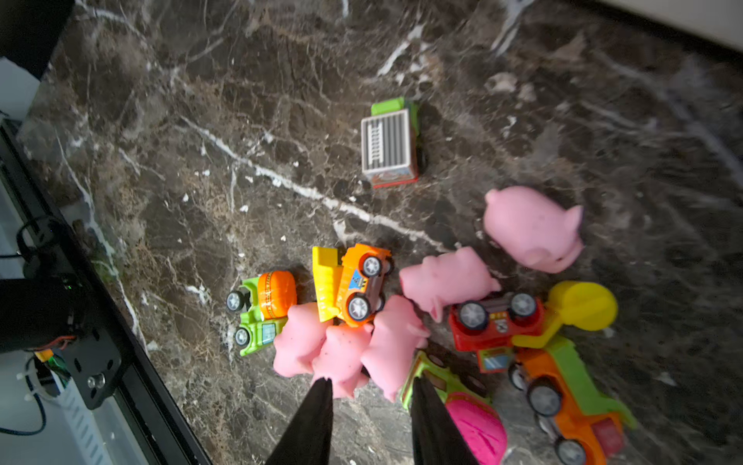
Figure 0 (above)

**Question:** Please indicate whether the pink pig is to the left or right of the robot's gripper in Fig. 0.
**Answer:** right

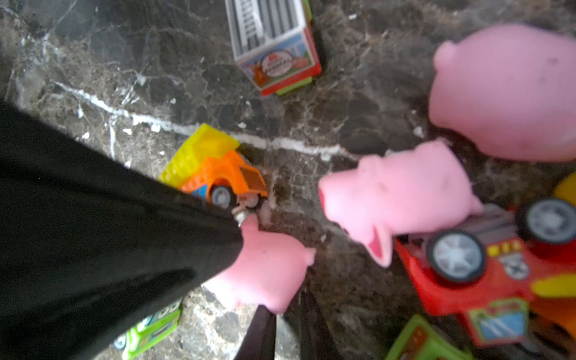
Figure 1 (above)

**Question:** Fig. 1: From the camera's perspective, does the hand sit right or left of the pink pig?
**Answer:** left

